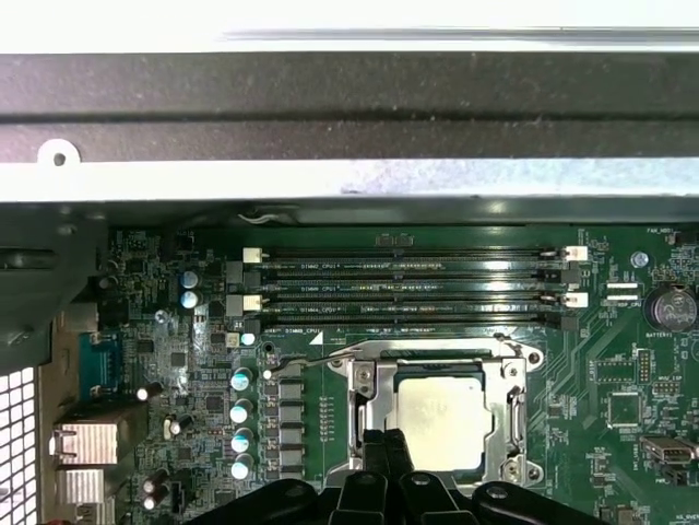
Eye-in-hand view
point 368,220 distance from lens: 20.2 centimetres.
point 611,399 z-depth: 20.7 centimetres.
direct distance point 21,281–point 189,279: 7.6 centimetres.
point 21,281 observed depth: 12.3 centimetres.
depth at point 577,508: 20.7 centimetres.
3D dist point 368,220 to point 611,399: 14.6 centimetres.
